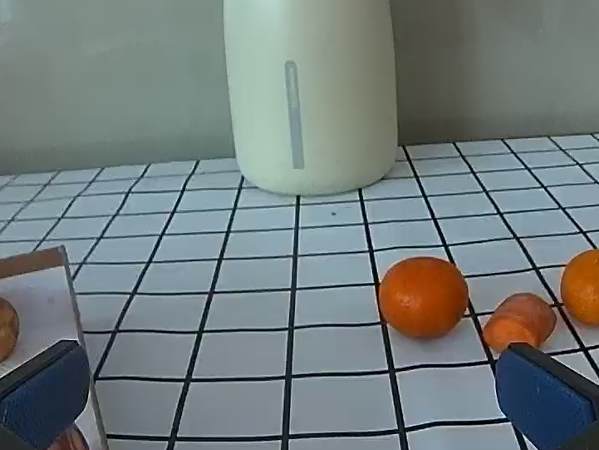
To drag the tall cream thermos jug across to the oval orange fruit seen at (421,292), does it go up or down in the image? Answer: Down
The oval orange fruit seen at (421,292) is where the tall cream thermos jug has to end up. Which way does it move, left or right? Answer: Right
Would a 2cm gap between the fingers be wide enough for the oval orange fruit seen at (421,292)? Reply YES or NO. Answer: NO
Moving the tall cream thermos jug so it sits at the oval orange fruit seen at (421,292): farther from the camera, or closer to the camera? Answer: Closer
